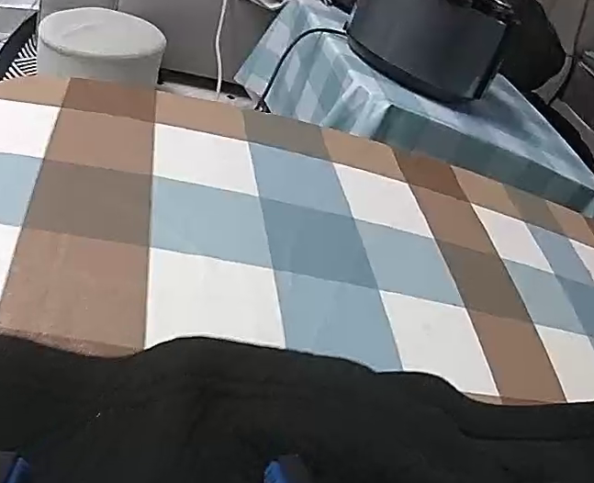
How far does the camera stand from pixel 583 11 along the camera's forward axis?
2549 mm

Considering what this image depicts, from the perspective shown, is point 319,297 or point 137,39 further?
point 137,39

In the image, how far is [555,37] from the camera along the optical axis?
164.2 centimetres

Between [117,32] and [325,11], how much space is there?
19.78 inches

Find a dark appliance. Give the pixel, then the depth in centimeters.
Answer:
[430,21], 94.2 centimeters

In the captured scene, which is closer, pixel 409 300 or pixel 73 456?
pixel 73 456

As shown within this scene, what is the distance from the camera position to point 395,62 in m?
1.004

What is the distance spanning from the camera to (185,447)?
0.199 m

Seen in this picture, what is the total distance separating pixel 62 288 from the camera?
26.8 cm

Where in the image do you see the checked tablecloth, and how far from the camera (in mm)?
(209,205), 363 mm

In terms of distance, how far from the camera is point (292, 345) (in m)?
0.296

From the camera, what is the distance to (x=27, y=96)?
15.39 inches

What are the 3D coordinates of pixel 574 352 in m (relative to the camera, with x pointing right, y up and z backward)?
(0.226, -0.076, -0.408)

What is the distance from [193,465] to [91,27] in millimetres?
1327

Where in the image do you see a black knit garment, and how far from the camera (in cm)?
(347, 462), 22.1 cm

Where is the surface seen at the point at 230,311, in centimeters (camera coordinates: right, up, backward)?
(-3.5, -3.7, -29.9)

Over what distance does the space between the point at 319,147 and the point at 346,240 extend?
0.119 metres

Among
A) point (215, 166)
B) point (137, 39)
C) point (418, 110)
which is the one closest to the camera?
point (215, 166)

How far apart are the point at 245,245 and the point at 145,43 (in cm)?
109.8

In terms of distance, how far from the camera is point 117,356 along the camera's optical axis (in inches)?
9.88
